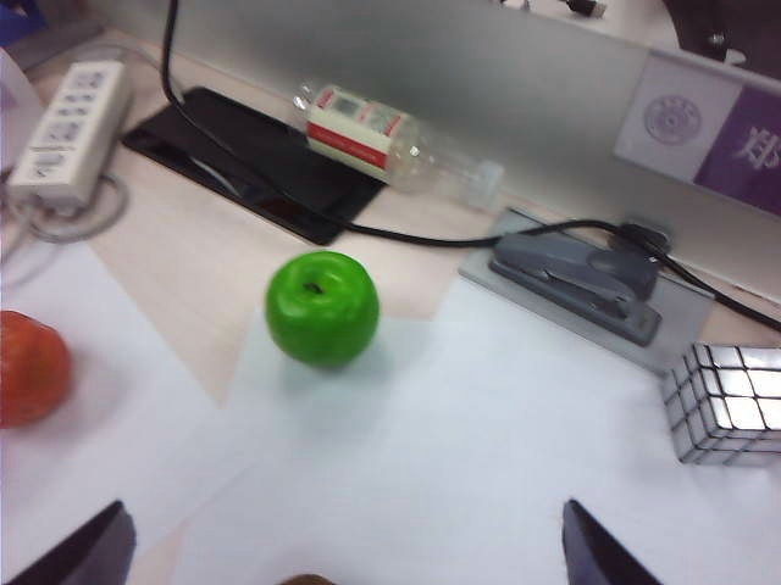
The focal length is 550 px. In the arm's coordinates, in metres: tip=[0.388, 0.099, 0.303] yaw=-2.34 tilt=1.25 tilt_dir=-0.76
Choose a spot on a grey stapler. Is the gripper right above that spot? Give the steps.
Grey stapler: pixel (574, 278)
Spot straight below the gripper: below the picture
Gap right in the picture ≈ 0.134 m
Gap up in the picture ≈ 0.248 m
Picture right, in the arm's axes = (cos(yaw), sin(yaw)) = (cos(-2.34), sin(-2.34)) = (-0.696, -0.718)
Picture up, in the arm's axes = (-sin(yaw), cos(yaw)) = (0.718, -0.696)
Move = gap right × picture right + gap up × picture up = 0.134 × (-0.696, -0.718) + 0.248 × (0.718, -0.696) = (0.085, -0.269) m
Target = tip + move = (0.388, 0.099) + (0.085, -0.269) = (0.473, -0.170) m
Distance to move = √(0.085² + (-0.269)²) = 0.282 m
Lined up (within 0.02 m)? 0.282 ≥ 0.02, so no
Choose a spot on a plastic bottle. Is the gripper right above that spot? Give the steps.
Plastic bottle: pixel (391, 139)
Spot straight below the gripper: below the picture
Gap right in the picture ≈ -0.008 m
Gap up in the picture ≈ 0.376 m
Picture right, in the arm's axes = (cos(yaw), sin(yaw)) = (cos(-2.34), sin(-2.34)) = (-0.696, -0.718)
Picture up, in the arm's axes = (-sin(yaw), cos(yaw)) = (0.718, -0.696)
Move = gap right × picture right + gap up × picture up = -0.008 × (-0.696, -0.718) + 0.376 × (0.718, -0.696) = (0.276, -0.256) m
Target = tip + move = (0.388, 0.099) + (0.276, -0.256) = (0.664, -0.157) m
Distance to move = √(0.276² + (-0.256)²) = 0.376 m
Lined up (within 0.02 m)? 0.376 ≥ 0.02, so no
